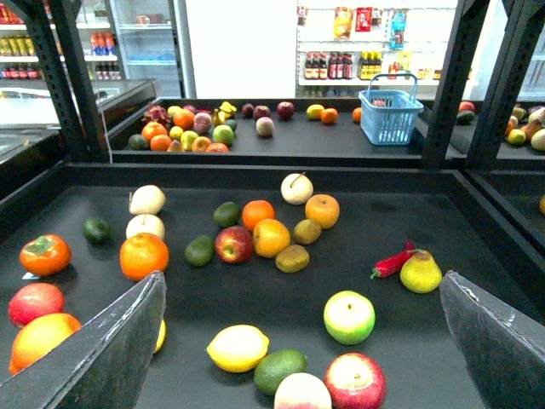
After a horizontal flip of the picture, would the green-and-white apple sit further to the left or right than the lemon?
left
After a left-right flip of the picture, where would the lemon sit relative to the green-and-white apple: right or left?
right
